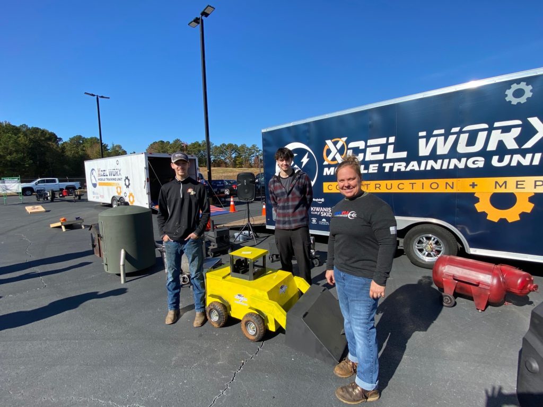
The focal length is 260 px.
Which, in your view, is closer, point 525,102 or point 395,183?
point 525,102

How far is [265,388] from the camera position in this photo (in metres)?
2.23

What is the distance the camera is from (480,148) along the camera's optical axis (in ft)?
13.4

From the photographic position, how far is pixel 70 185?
28.0 meters

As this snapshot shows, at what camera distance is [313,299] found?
2.54 metres

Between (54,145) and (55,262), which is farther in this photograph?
(54,145)

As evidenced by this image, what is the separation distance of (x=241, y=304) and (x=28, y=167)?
61.9m

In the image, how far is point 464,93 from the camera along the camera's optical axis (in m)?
4.16

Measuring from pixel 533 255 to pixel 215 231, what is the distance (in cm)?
559

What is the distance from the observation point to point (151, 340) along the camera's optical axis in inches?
116

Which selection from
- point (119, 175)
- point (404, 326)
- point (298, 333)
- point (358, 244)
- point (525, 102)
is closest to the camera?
point (358, 244)

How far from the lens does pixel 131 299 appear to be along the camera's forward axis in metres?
3.98

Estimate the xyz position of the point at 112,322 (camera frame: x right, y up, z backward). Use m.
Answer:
(-2.04, -1.53, -3.35)

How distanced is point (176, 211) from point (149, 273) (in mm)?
2575

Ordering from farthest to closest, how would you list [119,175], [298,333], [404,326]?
[119,175] → [404,326] → [298,333]

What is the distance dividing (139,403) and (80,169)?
70712mm

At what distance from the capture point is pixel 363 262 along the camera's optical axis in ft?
6.18

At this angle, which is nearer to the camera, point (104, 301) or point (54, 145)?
point (104, 301)

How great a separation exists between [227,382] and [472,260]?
3456 mm

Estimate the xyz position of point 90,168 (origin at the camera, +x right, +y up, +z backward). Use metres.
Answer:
(-11.50, 2.25, -16.66)

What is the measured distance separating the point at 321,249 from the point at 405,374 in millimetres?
4129

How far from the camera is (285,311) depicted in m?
2.70

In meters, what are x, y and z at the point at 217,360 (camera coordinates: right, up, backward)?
(-0.54, -1.55, -2.59)
